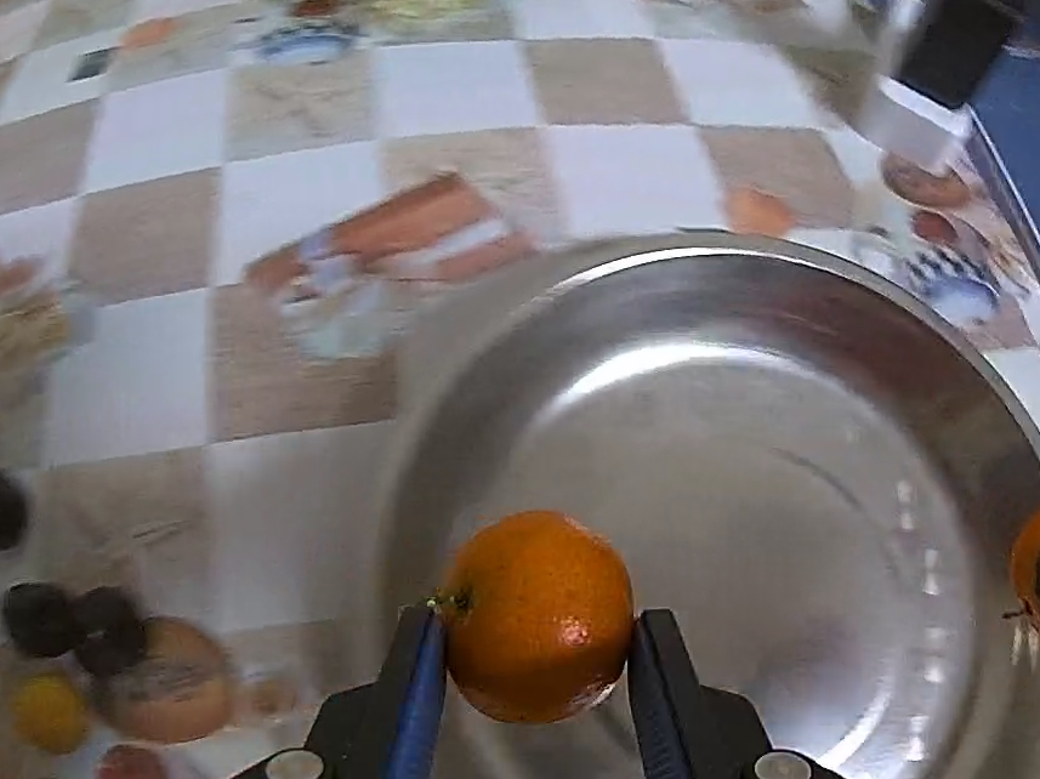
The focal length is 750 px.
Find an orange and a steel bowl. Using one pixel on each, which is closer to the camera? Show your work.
Orange: at (538, 609), depth: about 11.2 cm
Steel bowl: at (807, 467), depth: about 24.2 cm
Compare the depths: 11.2 < 24.2
Closer: orange
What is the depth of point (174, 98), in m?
0.289
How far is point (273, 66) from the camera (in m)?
0.299
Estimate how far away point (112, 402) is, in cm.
23.5
